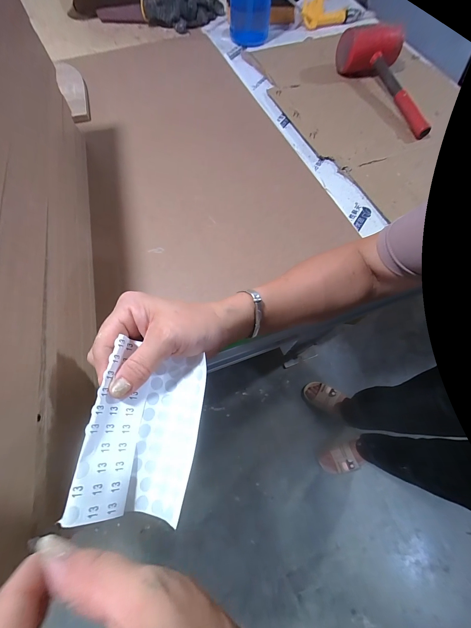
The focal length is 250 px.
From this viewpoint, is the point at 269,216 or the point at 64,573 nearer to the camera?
the point at 64,573

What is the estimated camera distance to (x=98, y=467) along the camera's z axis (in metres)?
0.166

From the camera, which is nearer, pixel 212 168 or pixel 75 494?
pixel 75 494

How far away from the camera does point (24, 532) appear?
15.2 centimetres

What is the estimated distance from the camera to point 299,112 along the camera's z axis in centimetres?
55.3

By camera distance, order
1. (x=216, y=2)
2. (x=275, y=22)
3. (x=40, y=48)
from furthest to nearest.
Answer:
(x=216, y=2), (x=275, y=22), (x=40, y=48)

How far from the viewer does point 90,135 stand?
48.8 centimetres

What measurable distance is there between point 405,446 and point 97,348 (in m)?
0.817

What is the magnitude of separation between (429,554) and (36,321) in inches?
59.44

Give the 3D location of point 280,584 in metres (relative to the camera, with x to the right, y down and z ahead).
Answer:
(0.165, 0.990, 0.911)

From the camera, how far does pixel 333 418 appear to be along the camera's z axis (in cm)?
110.8

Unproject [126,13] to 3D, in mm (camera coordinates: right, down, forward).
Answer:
(-320, -879, 726)

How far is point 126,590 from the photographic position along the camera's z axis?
112 millimetres

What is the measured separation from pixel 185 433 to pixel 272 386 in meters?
1.055

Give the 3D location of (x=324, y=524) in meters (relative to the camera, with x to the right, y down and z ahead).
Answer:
(0.356, 0.837, 0.991)

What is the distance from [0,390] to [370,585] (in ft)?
4.507

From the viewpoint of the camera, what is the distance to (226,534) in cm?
94.4

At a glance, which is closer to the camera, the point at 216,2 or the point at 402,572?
the point at 216,2

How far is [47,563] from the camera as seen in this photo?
0.116 meters

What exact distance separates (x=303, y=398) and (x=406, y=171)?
0.960 m

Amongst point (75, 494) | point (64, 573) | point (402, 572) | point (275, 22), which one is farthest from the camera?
point (402, 572)

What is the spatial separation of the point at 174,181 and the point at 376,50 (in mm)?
591

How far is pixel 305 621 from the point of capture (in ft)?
2.888
